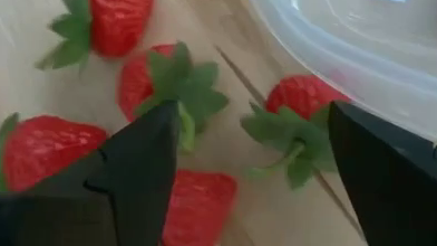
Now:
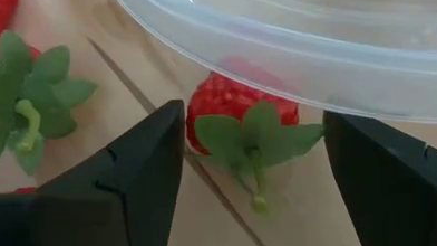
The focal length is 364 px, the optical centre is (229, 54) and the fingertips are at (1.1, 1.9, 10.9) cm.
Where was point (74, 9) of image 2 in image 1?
[202, 18]
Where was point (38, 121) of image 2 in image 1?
[193, 126]
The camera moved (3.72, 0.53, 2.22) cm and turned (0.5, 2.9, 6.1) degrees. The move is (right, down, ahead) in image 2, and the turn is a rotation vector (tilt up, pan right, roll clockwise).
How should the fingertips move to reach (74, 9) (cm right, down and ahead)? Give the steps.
Match in image 1: (202, 18)
Lens distortion: small
Corrected for the turn = (202, 18) rotated by (-0.5, -2.9, -6.1) degrees = (180, 25)
Parallax in x = 180 − 74 = 106 px
Pixels from centre = 180 − 229 = -49 px
Depth = (focal length × move right − pixels from centre × move ahead) ÷ parallax = (364 × 3.72 − (-49) × 2.22) ÷ 106 = (1354.08 − (-108.78)) ÷ 106 = 1462.86 ÷ 106 = 13.8 cm
Right of the camera = (x − centre x) × depth ÷ focal length = (74 − 229) × 13.8 ÷ 364 = -5.9 cm
Down from the camera = (y − centre y) × depth ÷ focal length = (9 − 54) × 13.8 ÷ 364 = -1.7 cm
Offset = (right, down, depth) − fingertips = (-5.9, -1.7, 13.8) − (1.1, 1.9, 10.9) = (-7.0, -3.6, 2.9) cm
Would closing now pinch that exact spot? no
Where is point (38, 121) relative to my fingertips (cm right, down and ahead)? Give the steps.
Match in image 1: (193, 126)
Lens distortion: small
Corrected for the turn = (193, 126) rotated by (-0.5, -2.9, -6.1) degrees = (182, 134)
Parallax in x = 182 − 38 = 144 px
Pixels from centre = 182 − 229 = -47 px
Depth = (focal length × move right − pixels from centre × move ahead) ÷ parallax = (364 × 3.72 − (-47) × 2.22) ÷ 144 = (1354.08 − (-104.34)) ÷ 144 = 1458.42 ÷ 144 = 10.1 cm
Right of the camera = (x − centre x) × depth ÷ focal length = (38 − 229) × 10.1 ÷ 364 = -5.3 cm
Down from the camera = (y − centre y) × depth ÷ focal length = (121 − 54) × 10.1 ÷ 364 = 1.9 cm
Offset = (right, down, depth) − fingertips = (-5.3, 1.9, 10.1) − (1.1, 1.9, 10.9) = (-6.4, 0.0, -0.8) cm
Would closing now pinch that exact spot? no
